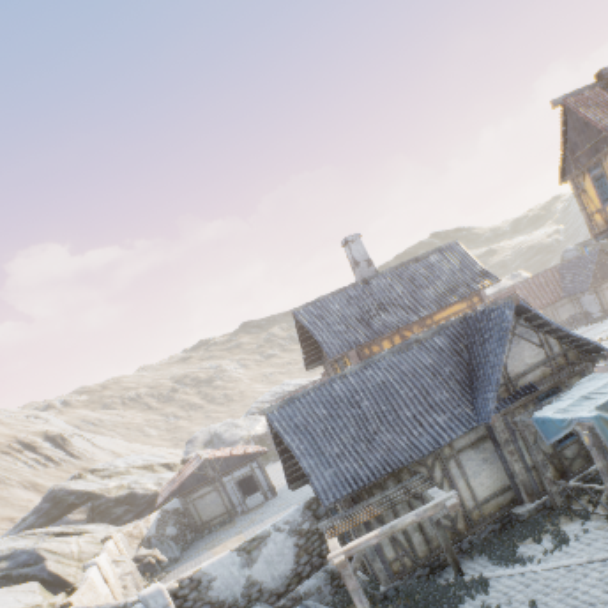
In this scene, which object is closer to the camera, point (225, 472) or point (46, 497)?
point (225, 472)

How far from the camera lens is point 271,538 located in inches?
684

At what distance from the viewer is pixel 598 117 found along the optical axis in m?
23.8

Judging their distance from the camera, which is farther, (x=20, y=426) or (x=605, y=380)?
(x=20, y=426)

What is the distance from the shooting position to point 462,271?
98.1 ft

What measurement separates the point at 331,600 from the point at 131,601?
5.93 m

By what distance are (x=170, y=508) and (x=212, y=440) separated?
2504 centimetres

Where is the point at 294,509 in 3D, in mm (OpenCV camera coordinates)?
(-297, 6915, 18009)

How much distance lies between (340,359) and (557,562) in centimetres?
1678

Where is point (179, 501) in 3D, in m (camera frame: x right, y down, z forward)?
(-8.06, 13.10, 36.24)

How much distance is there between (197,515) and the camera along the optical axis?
36258 millimetres

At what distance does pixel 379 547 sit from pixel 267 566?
4012 mm

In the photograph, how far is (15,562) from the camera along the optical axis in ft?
94.3

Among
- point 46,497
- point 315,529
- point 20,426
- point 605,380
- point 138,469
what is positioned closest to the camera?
point 605,380

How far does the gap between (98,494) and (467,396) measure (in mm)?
38323

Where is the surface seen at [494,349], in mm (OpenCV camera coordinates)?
(5836, 1462, 16785)

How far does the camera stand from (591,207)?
25.7 metres

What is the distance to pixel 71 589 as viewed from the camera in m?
25.8

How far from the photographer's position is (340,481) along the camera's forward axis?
1524cm

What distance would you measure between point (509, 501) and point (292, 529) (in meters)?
7.05

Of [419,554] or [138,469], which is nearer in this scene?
[419,554]

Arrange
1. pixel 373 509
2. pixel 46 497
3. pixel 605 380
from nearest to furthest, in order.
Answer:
pixel 373 509, pixel 605 380, pixel 46 497

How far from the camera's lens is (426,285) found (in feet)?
96.0
